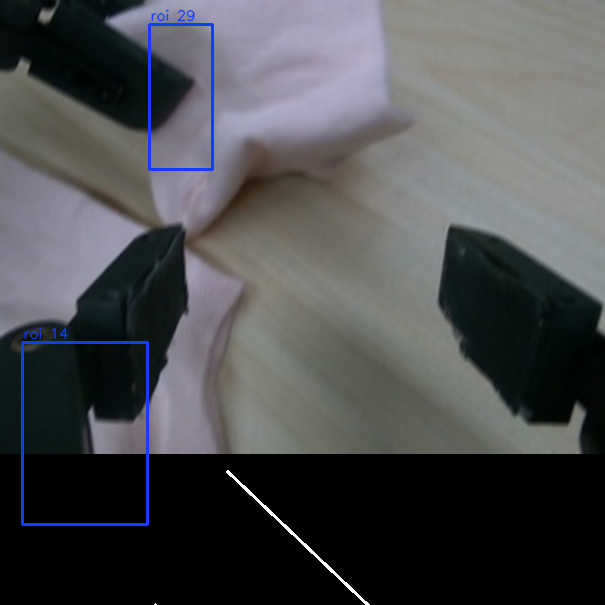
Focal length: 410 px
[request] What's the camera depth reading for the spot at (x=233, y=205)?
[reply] 16 cm
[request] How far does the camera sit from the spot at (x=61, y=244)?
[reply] 16 cm
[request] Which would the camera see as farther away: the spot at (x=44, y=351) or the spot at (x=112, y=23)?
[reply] the spot at (x=112, y=23)
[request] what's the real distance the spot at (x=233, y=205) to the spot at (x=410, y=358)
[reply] 9 cm
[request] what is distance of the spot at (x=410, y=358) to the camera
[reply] 14 cm
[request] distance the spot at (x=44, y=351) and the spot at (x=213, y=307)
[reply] 9 cm
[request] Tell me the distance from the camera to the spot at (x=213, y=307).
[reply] 15 cm
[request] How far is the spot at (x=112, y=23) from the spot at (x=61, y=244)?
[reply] 9 cm
